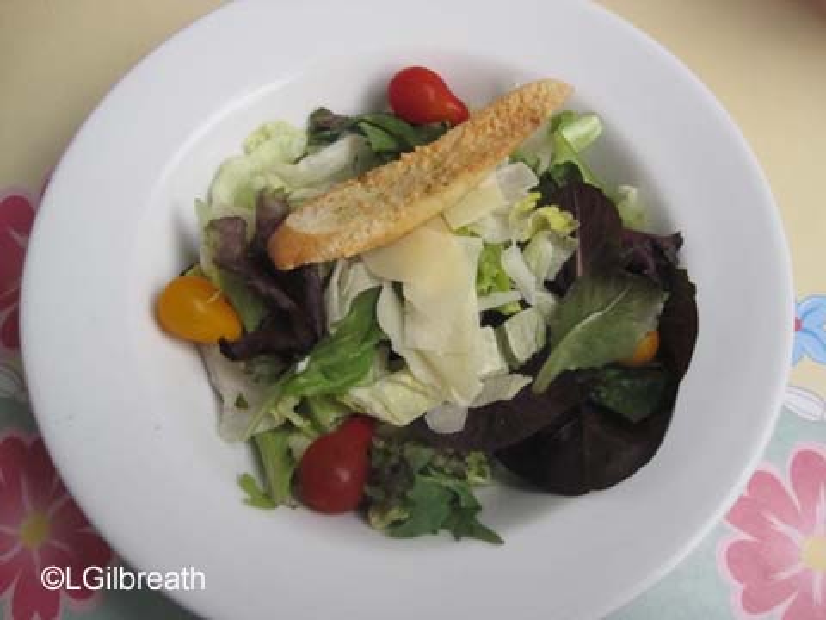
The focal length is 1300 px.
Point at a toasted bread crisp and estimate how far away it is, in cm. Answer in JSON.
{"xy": [412, 183], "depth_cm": 42.2}
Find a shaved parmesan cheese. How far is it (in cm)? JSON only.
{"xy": [434, 286], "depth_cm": 41.2}
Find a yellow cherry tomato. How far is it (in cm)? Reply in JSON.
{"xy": [197, 310], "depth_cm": 40.8}
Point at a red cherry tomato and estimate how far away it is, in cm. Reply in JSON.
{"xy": [336, 467], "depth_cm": 40.3}
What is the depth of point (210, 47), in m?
0.45
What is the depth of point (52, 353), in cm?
38.7
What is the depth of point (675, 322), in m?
0.41
